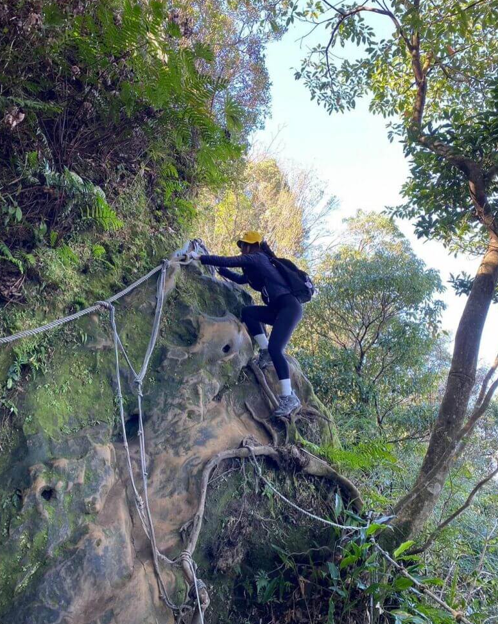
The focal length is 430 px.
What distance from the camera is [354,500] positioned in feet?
17.1

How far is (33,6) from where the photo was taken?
3247 mm

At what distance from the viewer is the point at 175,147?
5.22 metres

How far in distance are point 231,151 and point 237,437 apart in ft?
10.1

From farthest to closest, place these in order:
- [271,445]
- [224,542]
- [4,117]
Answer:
[271,445] → [224,542] → [4,117]

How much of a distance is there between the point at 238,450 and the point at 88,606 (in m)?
1.95

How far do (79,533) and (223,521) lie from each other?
61.8 inches

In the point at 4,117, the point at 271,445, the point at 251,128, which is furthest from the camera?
the point at 251,128

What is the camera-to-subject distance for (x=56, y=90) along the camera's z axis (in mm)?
3832

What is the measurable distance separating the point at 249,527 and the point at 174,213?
375cm

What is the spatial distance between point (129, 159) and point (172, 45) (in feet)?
4.96

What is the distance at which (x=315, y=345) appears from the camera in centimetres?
1159

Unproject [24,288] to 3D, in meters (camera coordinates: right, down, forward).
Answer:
(-1.95, -0.21, 3.74)

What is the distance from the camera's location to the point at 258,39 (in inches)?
519

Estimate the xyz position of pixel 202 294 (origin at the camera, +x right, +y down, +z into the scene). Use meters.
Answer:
(-0.58, -0.22, 5.38)

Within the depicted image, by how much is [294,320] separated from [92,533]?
3142 mm

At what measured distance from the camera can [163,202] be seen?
208 inches

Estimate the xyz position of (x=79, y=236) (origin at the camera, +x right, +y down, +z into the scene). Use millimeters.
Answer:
(-1647, -737, 4188)

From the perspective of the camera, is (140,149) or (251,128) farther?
(251,128)

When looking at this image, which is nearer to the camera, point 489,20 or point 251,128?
point 489,20

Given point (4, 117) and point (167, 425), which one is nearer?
point (4, 117)

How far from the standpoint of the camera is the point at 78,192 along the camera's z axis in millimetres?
3839

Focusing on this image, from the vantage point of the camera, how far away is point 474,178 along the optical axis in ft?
18.6
